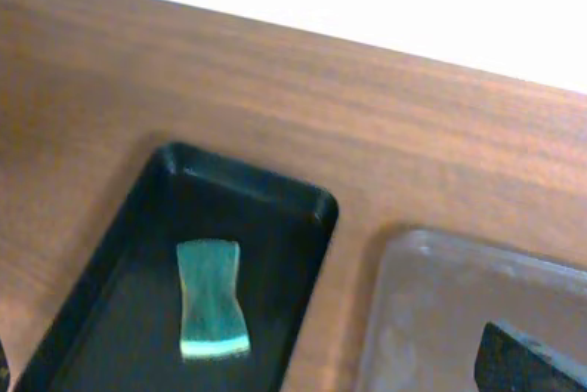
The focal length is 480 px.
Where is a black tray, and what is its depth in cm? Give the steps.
Pixel: (244, 358)
Endpoints: (80, 279), (292, 350)
Apparent size = sqrt((292 - 80)^2 + (350 - 279)^2) = 224 px
Real size: about 19.1 cm
Depth = focal length * real size / apparent size = 480 * 19.1 / 224 = 40.9 cm
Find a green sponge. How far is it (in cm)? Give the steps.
Pixel: (212, 302)
Endpoints: (210, 238), (214, 358)
Apparent size = sqrt((214 - 210)^2 + (358 - 238)^2) = 120 px
Real size: about 10.0 cm
Depth = focal length * real size / apparent size = 480 * 10.0 / 120 = 40.0 cm
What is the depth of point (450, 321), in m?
0.419
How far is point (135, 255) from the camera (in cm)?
45.3
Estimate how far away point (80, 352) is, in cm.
40.7
